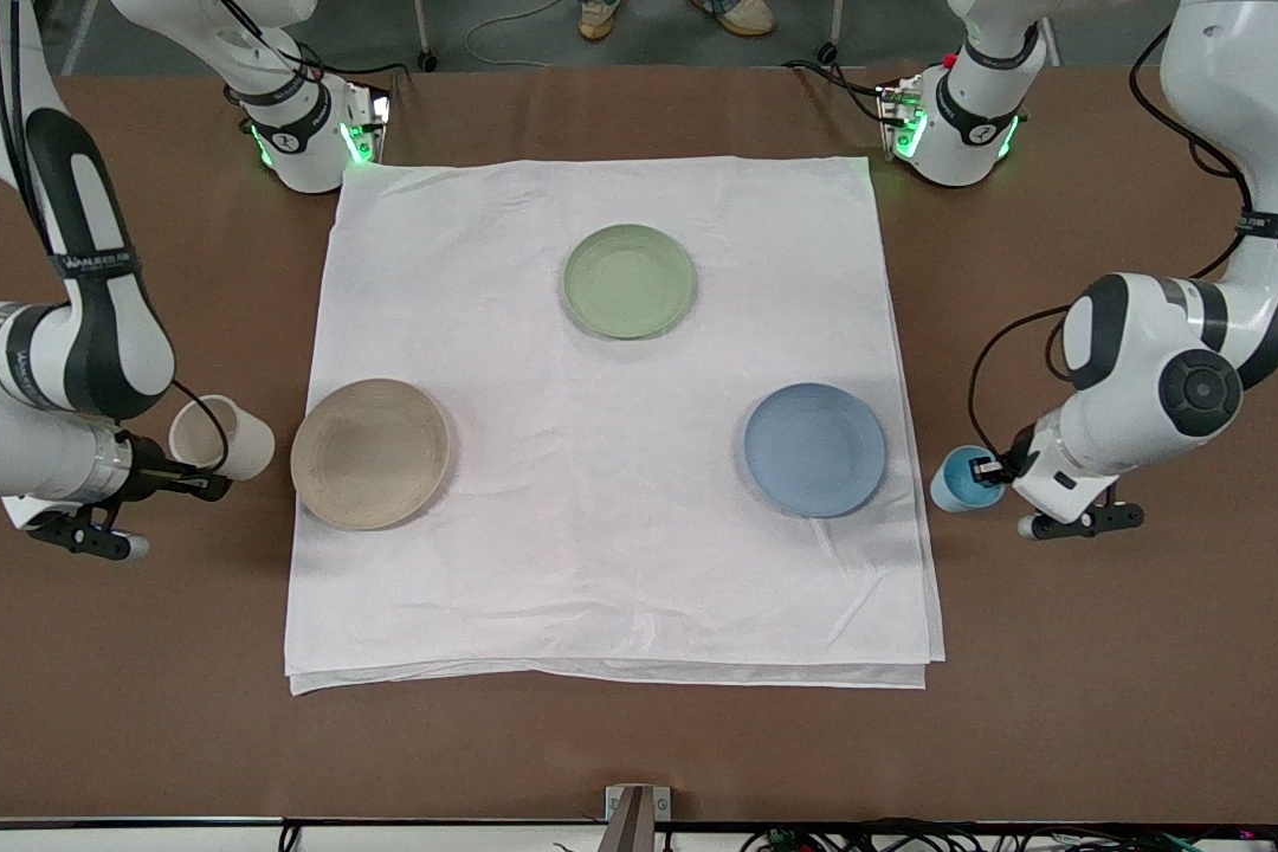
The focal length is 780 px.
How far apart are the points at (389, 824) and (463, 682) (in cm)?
18.8
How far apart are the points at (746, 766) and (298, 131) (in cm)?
110.2
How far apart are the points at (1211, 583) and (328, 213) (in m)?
1.42
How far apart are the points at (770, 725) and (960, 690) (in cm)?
24.9
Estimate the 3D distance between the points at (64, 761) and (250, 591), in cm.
29.2
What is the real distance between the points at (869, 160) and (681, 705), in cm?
90.5
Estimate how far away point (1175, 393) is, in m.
0.62
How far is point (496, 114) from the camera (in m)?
1.35
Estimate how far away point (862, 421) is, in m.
1.11
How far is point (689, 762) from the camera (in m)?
0.97
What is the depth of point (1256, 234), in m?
0.69
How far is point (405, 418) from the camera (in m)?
1.14
